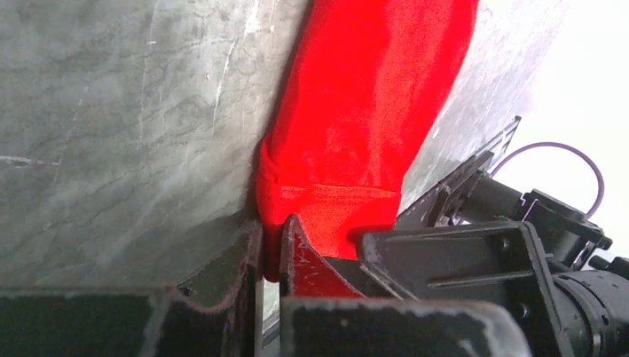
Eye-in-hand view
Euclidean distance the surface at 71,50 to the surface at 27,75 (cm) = 1
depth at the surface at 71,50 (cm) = 7
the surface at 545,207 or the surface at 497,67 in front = surface at 497,67
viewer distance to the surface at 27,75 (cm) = 7
